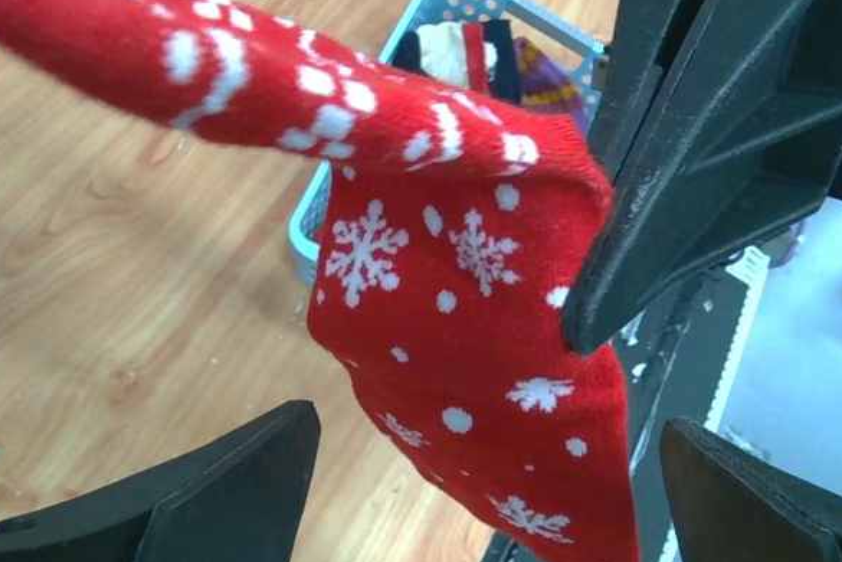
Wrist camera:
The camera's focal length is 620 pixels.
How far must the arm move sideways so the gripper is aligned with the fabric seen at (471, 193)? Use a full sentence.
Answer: I need to move sideways to line up with the fabric seen at (471, 193), and the move is 2 mm to the left.
